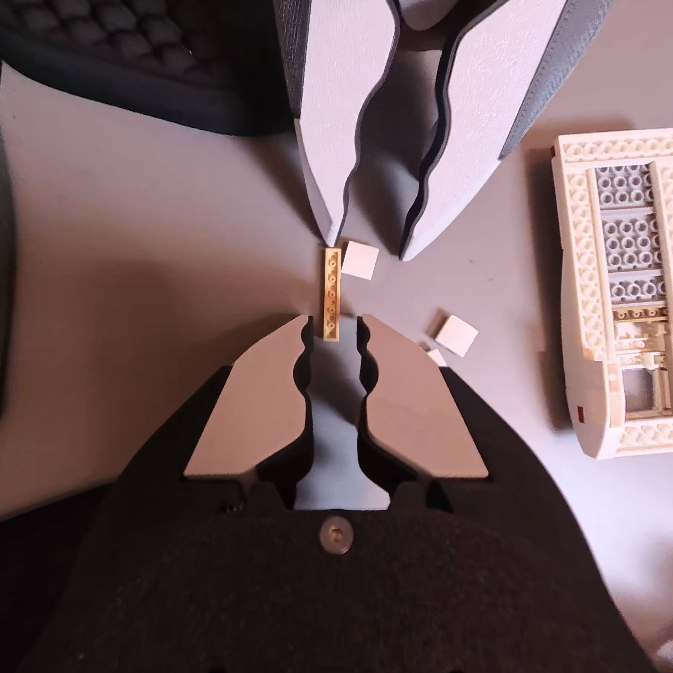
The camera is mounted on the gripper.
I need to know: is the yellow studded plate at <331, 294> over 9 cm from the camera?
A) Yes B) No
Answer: A)
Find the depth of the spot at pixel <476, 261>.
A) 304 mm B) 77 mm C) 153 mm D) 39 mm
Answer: C)
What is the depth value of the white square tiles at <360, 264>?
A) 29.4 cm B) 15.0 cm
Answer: B)
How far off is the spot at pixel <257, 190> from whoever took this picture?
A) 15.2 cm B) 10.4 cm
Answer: A)
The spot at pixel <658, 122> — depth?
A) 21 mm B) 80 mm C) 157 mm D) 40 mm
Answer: C)
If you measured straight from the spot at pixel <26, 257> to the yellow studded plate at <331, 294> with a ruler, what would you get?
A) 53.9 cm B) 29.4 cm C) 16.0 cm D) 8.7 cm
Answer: C)
